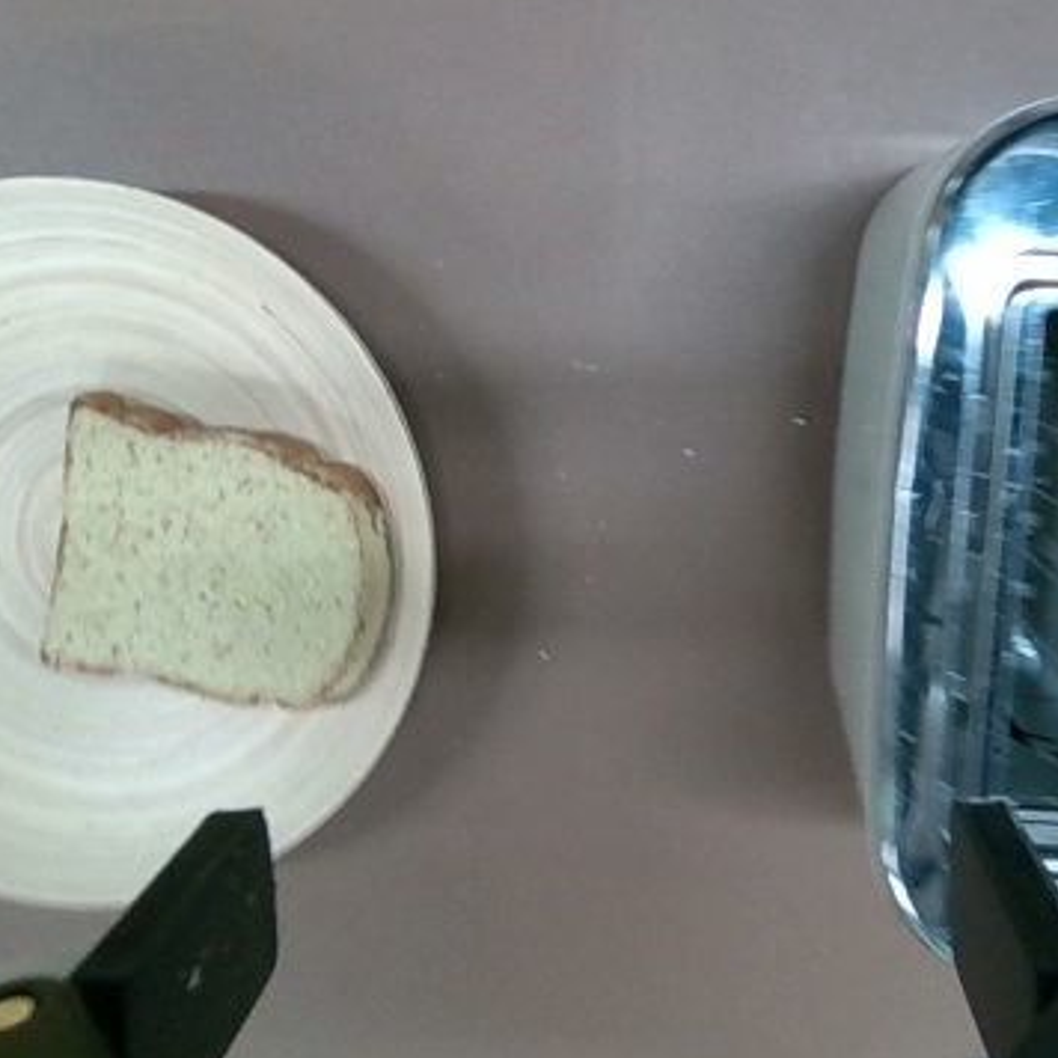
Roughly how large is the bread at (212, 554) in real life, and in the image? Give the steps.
True size ≈ 14.4 cm
Edges: (62, 525), (392, 590)
Size in the image = √((392 - 62)² + (590 - 525)²) = 336 px
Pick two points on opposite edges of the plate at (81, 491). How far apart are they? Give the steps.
True size ≈ 30.4 cm
Edges: (81, 182), (81, 904)
Size in the image = 904 - 182 = 722 px
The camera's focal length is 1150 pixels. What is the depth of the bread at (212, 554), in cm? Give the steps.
Depth = focal length × true size / size in the image = 1150 × 14.4 / 336 = 49.3 cm
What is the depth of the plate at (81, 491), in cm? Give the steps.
Depth = focal length × true size / size in the image = 1150 × 30.4 / 722 = 48.4 cm
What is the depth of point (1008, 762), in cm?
32.9
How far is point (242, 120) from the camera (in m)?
0.483
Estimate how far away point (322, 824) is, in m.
0.472
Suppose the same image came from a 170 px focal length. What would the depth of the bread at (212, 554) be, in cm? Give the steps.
Depth = focal length × true size / size in the image = 170 × 14.4 / 336 = 7.3 cm
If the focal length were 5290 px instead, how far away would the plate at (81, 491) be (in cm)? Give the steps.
Depth = focal length × true size / size in the image = 5290 × 30.4 / 722 = 222.7 cm
